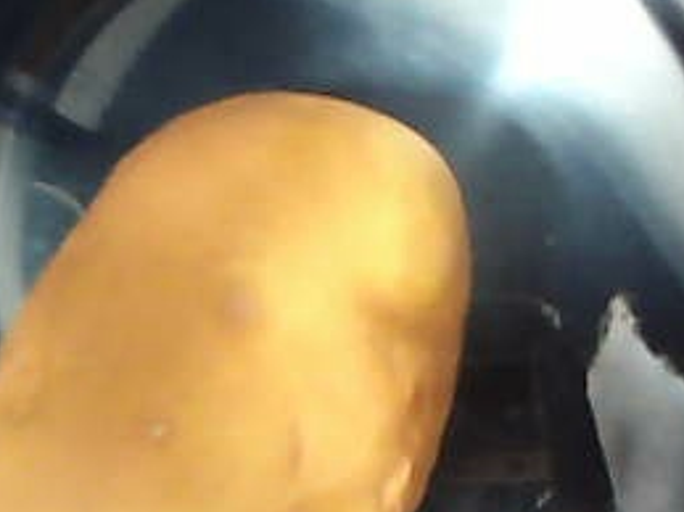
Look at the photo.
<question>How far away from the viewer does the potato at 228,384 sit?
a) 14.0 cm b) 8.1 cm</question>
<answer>a) 14.0 cm</answer>
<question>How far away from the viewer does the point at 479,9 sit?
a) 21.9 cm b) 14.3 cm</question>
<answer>a) 21.9 cm</answer>
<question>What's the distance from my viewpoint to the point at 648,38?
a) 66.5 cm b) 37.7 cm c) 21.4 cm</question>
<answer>c) 21.4 cm</answer>
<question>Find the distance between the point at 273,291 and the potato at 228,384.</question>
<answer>1.2 cm</answer>
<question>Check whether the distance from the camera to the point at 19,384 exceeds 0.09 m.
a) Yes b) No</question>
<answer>a) Yes</answer>
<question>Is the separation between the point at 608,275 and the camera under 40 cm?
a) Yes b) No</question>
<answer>a) Yes</answer>
